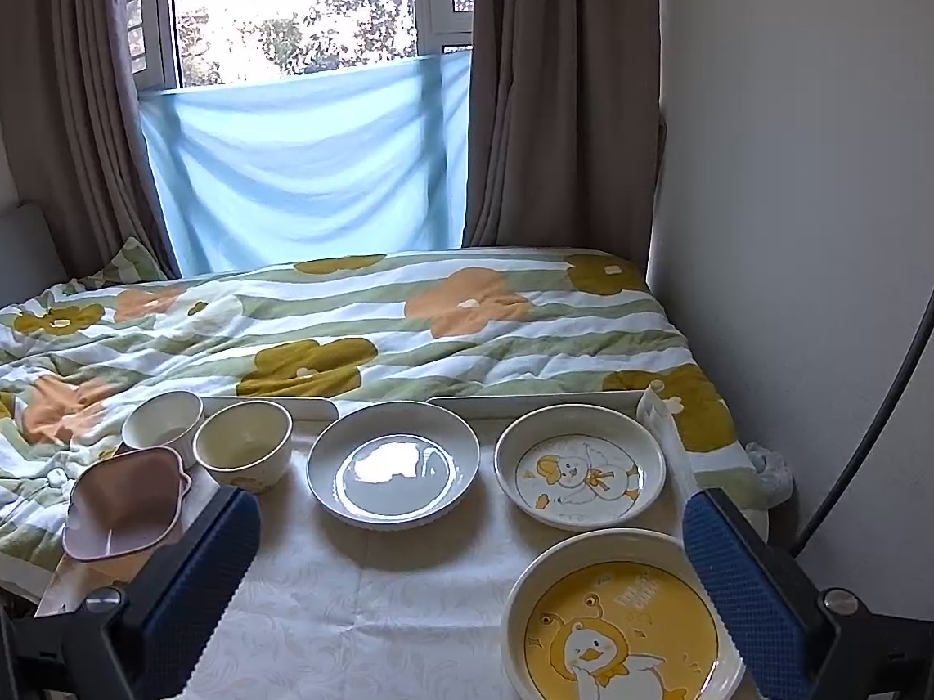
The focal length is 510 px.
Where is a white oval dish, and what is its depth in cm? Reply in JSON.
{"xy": [642, 669], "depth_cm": 29.6}
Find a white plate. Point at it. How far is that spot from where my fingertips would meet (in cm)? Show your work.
Where the fingertips would meet: at (472, 485), depth ≈ 12.9 cm
White plate: at (392, 465), depth ≈ 51.9 cm
Forward = object depth - fingertip depth = 51.9 - 12.9 = 39.0 cm
Right of the fingertips ≈ -8.1 cm
Down from the fingertips ≈ 8.9 cm
Total distance = sqrt(forward^2 + right^2 + down^2) = sqrt(39.0^2 + (-8.1)^2 + 8.9^2) = 40.8 cm
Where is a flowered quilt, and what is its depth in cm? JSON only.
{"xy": [47, 380], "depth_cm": 88.3}
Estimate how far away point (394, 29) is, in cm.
136.2
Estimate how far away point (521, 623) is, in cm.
33.2
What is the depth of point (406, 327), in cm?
109.4
